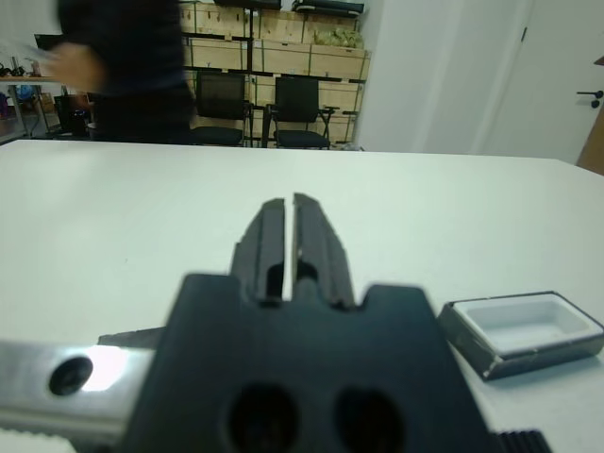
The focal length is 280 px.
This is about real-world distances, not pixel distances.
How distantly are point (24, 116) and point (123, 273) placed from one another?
4.37 metres

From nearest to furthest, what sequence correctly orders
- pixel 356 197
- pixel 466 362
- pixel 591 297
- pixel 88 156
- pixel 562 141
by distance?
pixel 466 362
pixel 591 297
pixel 356 197
pixel 88 156
pixel 562 141

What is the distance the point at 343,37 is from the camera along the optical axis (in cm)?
245.4

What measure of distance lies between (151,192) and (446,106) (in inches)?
107.14

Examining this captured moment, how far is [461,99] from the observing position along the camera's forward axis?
2.34 metres

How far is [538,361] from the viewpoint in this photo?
169mm

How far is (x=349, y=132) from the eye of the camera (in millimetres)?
2659

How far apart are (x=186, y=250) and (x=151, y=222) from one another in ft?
0.24

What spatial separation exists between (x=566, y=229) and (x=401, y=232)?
24.6 centimetres

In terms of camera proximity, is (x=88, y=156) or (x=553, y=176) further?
(x=553, y=176)

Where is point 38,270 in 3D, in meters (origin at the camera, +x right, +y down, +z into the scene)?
(-0.204, 0.035, 0.227)

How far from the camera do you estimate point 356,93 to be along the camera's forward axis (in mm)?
2508

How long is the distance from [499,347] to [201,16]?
10.360 ft

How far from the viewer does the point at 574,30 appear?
1.70 metres

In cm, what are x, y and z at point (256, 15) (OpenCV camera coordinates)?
(-25.7, -187.2, 244.5)

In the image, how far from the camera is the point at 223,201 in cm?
37.0

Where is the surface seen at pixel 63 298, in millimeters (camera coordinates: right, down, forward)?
(-162, 52, 203)

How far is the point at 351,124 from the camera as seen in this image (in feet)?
8.61

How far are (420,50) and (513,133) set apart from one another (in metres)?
0.99

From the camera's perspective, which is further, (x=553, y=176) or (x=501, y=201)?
(x=553, y=176)

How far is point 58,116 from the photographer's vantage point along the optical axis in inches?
118.85

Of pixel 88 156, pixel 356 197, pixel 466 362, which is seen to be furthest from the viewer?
pixel 88 156

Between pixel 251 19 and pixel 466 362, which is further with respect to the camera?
pixel 251 19
